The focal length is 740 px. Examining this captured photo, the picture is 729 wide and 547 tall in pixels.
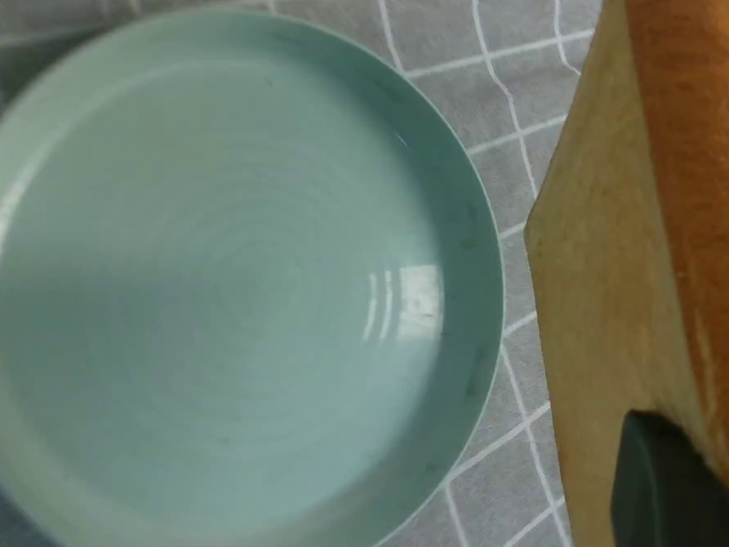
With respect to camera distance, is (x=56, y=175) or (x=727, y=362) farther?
(x=56, y=175)

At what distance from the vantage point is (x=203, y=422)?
234 mm

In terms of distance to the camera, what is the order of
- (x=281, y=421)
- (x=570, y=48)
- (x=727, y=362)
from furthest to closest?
(x=570, y=48), (x=281, y=421), (x=727, y=362)

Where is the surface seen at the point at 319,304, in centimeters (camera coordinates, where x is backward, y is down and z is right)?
(-26.5, 1.1, -1.6)

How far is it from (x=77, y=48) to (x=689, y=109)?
0.179m

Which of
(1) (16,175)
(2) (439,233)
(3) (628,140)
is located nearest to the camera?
(3) (628,140)

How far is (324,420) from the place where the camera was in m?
0.259

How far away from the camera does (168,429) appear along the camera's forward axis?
0.228 m

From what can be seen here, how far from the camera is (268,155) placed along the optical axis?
259 millimetres

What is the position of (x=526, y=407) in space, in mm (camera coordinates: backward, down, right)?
(-329, 61, 73)

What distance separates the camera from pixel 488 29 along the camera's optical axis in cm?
34.4

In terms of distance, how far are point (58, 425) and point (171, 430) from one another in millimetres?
32

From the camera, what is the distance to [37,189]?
0.678 ft

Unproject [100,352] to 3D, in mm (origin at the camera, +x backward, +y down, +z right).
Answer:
(-218, 23, -75)

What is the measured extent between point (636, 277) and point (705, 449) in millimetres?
32

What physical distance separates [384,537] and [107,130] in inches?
6.10

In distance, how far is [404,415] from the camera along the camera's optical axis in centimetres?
27.2

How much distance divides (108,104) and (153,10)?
0.041 meters

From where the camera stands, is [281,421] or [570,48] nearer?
[281,421]

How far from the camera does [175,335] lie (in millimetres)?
233

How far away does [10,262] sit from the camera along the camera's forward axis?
0.665 ft

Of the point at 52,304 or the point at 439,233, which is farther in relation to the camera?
the point at 439,233

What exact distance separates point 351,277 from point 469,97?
0.110 metres
